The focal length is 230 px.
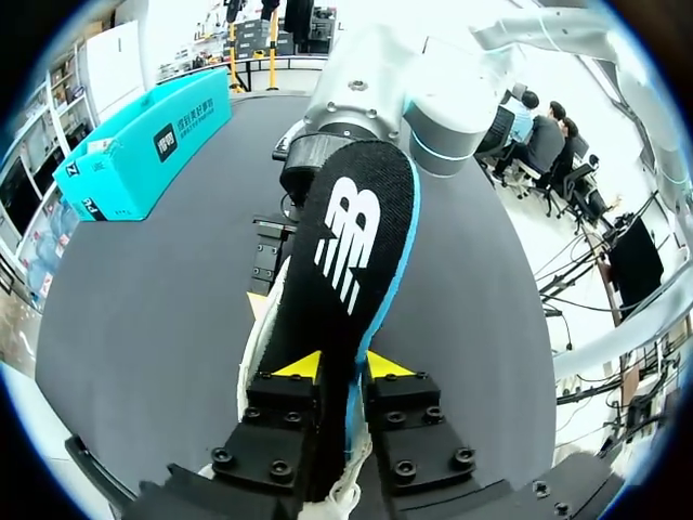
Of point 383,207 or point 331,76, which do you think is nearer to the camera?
point 383,207

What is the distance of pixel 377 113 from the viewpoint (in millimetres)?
161

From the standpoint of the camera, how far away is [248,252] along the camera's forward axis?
0.265m

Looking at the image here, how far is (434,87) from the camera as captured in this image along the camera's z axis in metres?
0.171

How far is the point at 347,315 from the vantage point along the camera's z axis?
0.098 metres

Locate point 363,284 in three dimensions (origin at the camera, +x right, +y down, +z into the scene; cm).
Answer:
(0.8, 0.8, 9.2)

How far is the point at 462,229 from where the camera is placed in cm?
34.0

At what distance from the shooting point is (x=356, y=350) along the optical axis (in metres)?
0.098

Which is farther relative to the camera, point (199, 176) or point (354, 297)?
point (199, 176)

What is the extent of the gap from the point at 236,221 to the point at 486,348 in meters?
0.372

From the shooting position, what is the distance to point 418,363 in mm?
220

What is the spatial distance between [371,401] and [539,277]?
198.1 centimetres

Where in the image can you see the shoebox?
(140, 141)

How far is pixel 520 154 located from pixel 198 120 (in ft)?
9.046

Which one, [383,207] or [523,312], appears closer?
[383,207]

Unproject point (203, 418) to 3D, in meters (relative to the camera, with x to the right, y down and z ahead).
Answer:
(-0.142, 0.153, 0.157)

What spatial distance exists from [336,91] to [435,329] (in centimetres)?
26.6

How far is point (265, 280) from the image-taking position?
18.6 centimetres

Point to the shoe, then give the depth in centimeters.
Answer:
(257, 347), 12.9 centimeters
